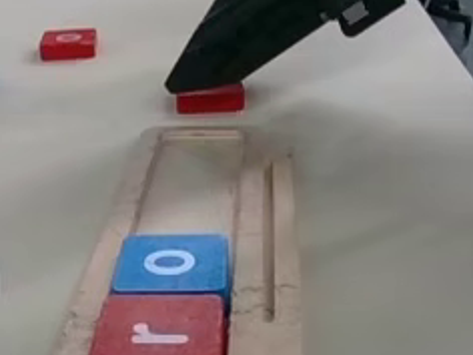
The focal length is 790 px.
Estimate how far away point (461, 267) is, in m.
0.22
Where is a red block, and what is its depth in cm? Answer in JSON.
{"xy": [153, 339], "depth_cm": 18.3}
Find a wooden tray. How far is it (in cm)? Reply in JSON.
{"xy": [197, 179], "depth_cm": 27.1}
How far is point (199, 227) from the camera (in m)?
0.24
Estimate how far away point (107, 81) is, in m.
0.38
